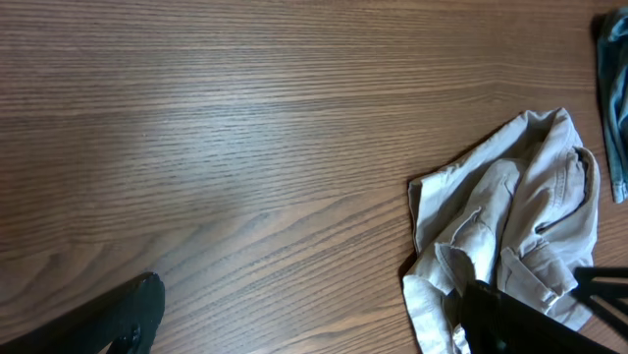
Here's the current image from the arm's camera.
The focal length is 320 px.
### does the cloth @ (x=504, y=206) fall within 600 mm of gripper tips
Yes.

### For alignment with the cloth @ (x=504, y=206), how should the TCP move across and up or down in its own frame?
Right: 206 mm, then down: 106 mm.

